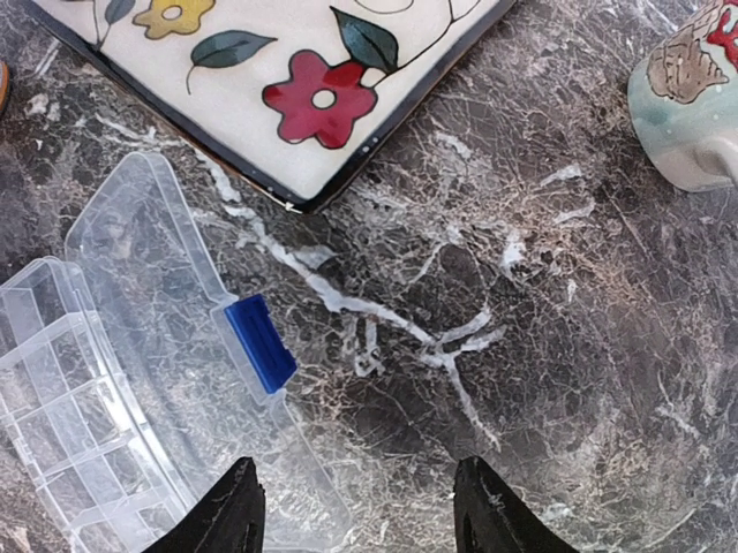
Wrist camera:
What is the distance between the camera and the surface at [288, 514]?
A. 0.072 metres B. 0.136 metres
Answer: B
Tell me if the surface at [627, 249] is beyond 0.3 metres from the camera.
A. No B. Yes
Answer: A
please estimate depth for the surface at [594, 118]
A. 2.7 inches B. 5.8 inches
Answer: B
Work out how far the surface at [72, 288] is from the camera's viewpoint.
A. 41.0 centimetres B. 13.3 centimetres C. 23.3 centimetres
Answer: B
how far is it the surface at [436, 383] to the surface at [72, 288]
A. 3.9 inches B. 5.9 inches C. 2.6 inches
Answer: B
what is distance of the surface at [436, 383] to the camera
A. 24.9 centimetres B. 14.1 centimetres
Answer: B
